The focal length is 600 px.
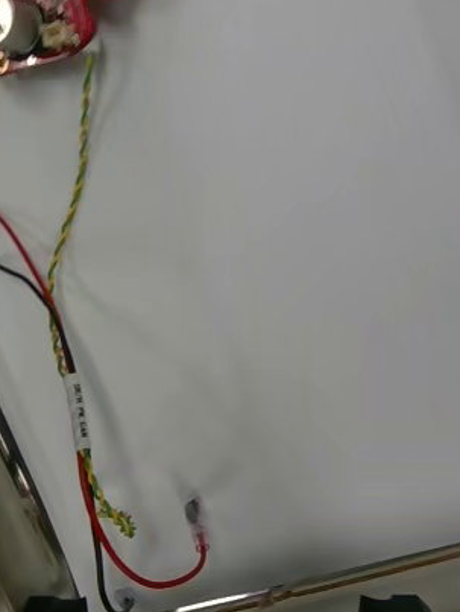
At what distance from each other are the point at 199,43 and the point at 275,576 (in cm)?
19.2

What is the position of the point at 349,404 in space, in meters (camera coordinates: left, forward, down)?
(-0.042, 0.208, 0.034)

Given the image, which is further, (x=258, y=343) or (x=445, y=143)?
(x=258, y=343)

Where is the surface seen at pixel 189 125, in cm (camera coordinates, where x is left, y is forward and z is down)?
(1.3, 19.8, -5.9)

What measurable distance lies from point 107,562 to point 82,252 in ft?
0.404

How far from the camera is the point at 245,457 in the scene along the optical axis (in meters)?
0.218

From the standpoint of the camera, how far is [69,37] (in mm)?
189

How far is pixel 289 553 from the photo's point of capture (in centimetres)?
22.3

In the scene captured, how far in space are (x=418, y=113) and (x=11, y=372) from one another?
0.553ft

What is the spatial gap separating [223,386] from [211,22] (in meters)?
0.121

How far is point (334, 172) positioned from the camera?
0.194 metres

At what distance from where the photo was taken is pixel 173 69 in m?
0.196

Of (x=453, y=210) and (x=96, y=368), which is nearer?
(x=453, y=210)

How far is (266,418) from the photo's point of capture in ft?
0.701

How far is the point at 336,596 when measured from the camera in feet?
0.700

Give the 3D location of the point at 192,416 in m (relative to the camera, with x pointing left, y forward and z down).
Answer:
(0.014, 0.217, 0.040)

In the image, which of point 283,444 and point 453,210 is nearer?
point 453,210

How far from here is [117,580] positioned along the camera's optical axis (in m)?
0.235

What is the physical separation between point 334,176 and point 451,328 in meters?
0.063

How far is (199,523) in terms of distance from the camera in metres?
0.225

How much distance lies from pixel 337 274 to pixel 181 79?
0.267 ft
